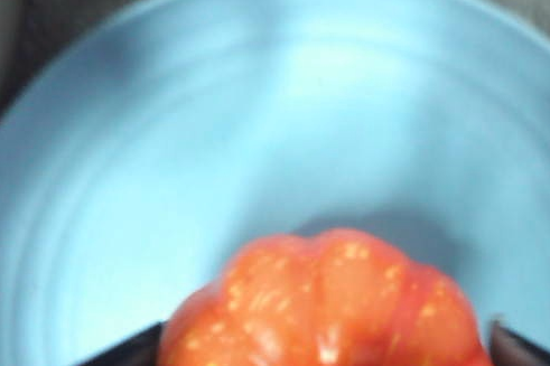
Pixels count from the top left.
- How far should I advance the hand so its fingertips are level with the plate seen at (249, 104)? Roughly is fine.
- Around 5 cm forward.
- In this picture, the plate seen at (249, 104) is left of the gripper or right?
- Left, no doubt.
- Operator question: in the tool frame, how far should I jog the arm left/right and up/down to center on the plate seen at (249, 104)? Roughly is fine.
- Go 2 cm left and 5 cm up.
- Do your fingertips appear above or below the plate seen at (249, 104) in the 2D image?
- In the 2D image, the fingertips are below the plate seen at (249, 104).
